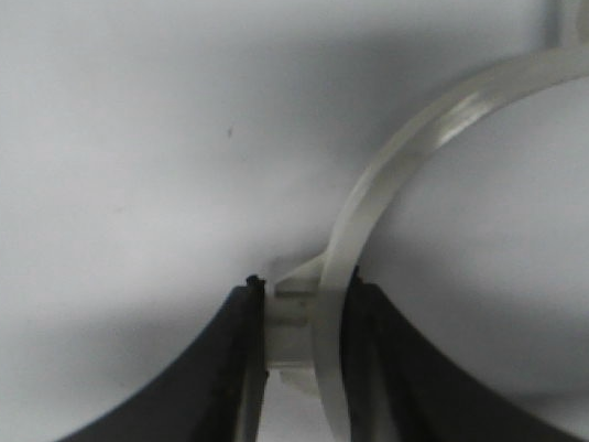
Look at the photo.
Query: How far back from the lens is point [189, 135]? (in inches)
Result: 5 in.
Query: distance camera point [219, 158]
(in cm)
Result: 13 cm.
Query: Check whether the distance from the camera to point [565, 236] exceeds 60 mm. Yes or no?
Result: Yes.
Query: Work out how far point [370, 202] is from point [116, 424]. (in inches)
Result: 3 in.
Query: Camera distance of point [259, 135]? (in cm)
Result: 13 cm.
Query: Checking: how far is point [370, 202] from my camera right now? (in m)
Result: 0.12 m.
